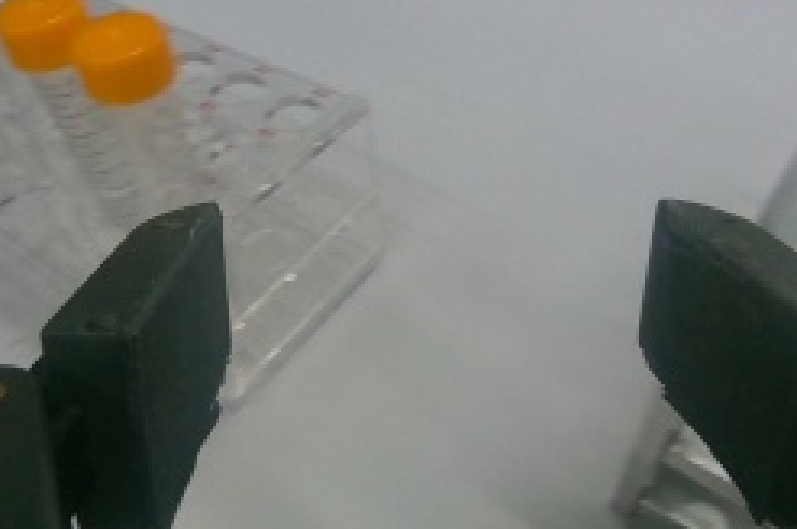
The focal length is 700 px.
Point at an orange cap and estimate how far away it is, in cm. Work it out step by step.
Position in the image: (124, 56)
Opposite edges: (82, 74), (166, 42)
Size in pixels = sqrt((166 - 82)**2 + (74 - 42)**2) = 90 px
Real size ~ 1.9 cm
Depth = focal length * real size / size in pixels = 700 * 1.9 / 90 = 14.8 cm
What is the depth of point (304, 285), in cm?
24.8
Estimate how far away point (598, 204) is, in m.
0.279
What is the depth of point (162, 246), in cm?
8.7
